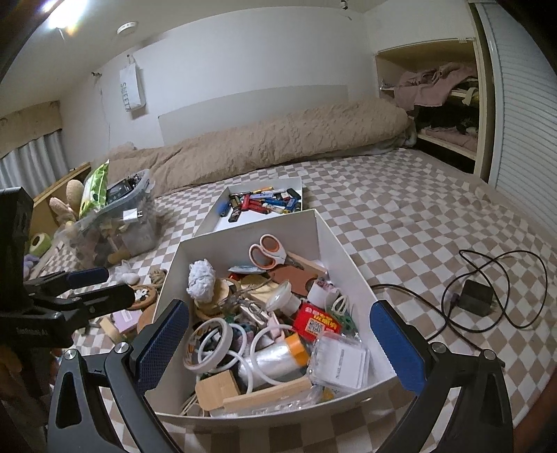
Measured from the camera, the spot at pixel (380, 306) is 98 mm away.
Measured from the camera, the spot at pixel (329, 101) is 1085 mm away.
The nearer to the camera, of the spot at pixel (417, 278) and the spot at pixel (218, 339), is the spot at pixel (218, 339).
